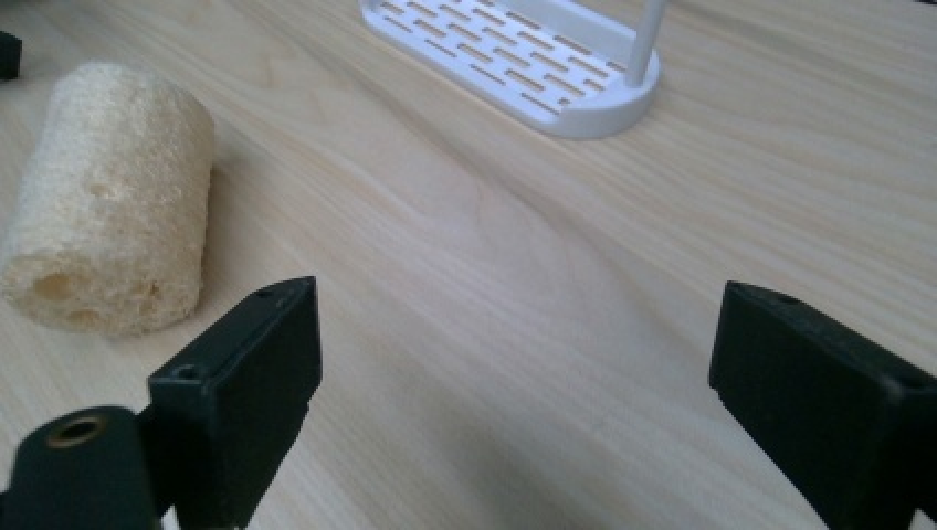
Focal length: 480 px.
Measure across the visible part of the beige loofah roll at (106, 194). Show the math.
True size: about 8.7 cm
Opposite edges: (94, 329), (119, 68)
Size in pixels = sqrt((119 - 94)^2 + (329 - 68)^2) = 262 px
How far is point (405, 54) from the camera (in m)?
0.24
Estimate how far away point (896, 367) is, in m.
0.06
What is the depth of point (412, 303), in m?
0.17
